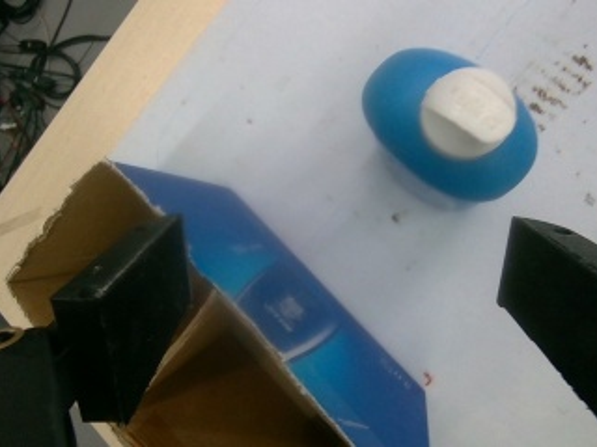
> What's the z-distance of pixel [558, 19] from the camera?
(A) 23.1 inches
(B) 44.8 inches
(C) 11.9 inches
C
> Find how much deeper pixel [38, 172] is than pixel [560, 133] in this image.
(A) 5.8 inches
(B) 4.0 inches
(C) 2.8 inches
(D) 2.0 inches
A
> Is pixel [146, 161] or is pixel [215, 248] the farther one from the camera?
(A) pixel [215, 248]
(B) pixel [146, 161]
B
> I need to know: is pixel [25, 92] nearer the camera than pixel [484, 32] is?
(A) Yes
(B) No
B
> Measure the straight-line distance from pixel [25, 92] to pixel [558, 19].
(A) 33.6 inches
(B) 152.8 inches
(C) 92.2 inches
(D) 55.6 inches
D
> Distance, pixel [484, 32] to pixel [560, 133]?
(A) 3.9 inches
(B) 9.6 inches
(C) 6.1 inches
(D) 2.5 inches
A
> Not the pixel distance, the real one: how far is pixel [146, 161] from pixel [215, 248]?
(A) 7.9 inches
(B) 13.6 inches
A
